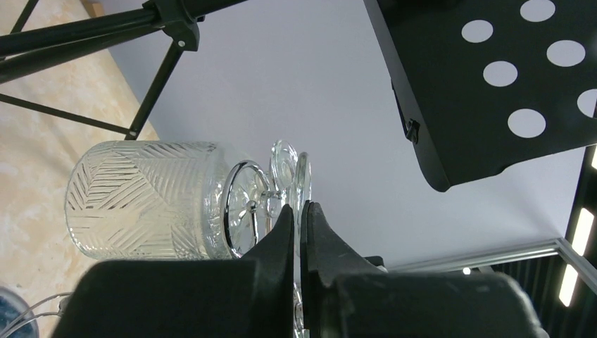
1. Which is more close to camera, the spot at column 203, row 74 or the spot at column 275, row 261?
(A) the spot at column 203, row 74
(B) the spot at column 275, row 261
B
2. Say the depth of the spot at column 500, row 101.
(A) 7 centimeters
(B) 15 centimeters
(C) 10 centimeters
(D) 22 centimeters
D
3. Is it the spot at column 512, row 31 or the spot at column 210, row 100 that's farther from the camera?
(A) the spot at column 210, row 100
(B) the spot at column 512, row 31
A
